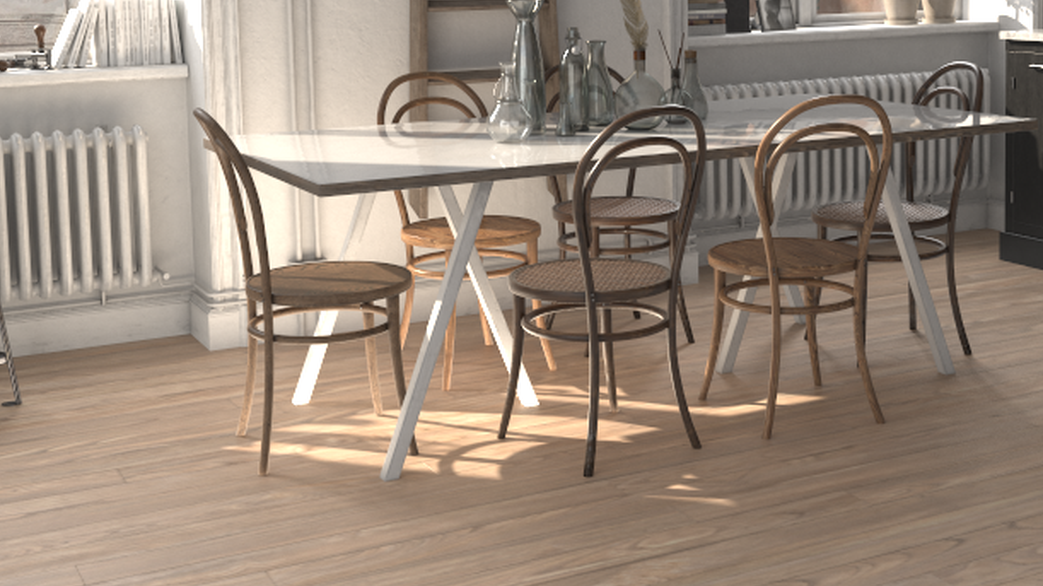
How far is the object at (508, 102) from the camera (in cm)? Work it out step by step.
Edge pixels: (510, 63), (510, 142)
True size: about 21.8 cm
Size in pixels = 142 - 63 = 79 px
Focal length: about 1510 px
Distance = focal length * true size / size in pixels = 1510 * 21.8 / 79 = 416.7 cm
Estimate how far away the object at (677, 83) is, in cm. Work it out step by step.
Edge pixels: (660, 30), (666, 124)
True size: about 28.4 cm
Size in pixels = sqrt((666 - 660)^2 + (124 - 30)^2) = 94 px
Distance = focal length * true size / size in pixels = 1510 * 28.4 / 94 = 456.2 cm
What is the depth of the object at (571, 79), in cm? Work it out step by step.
Edge pixels: (572, 26), (572, 132)
True size: about 30.9 cm
Size in pixels = 132 - 26 = 106 px
Distance = focal length * true size / size in pixels = 1510 * 30.9 / 106 = 440.2 cm
